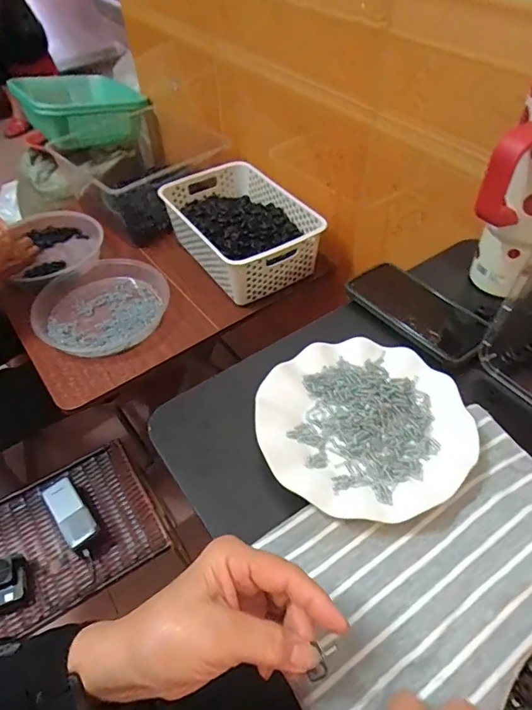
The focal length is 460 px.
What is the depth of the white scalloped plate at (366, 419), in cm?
41.6
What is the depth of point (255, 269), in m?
0.855
